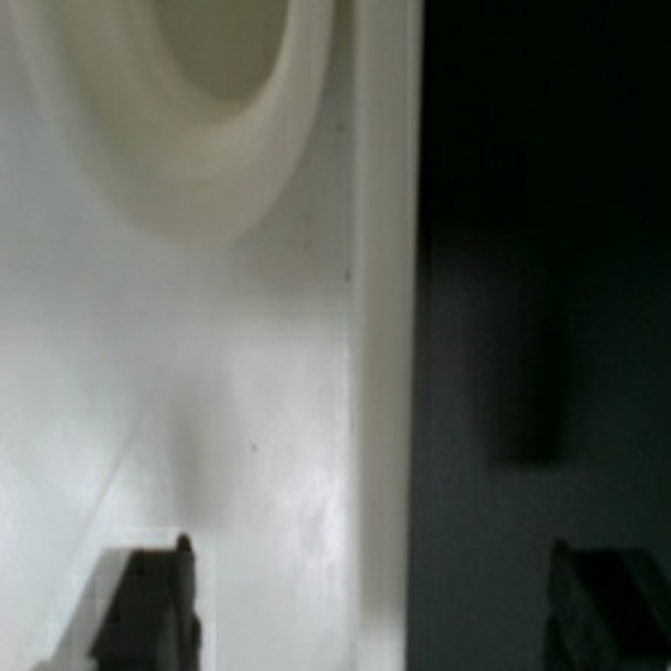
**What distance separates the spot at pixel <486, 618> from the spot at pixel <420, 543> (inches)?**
My estimate is 0.8 in.

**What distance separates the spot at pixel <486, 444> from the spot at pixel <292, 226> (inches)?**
My estimate is 1.9 in.

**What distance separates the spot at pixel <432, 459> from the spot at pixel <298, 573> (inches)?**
My estimate is 1.3 in.

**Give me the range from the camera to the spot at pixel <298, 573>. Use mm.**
Somewhere near 106 mm.

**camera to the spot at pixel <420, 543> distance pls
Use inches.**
The spot at pixel <420, 543> sits about 4.2 in away.

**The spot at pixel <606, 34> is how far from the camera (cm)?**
8.3 cm or so.

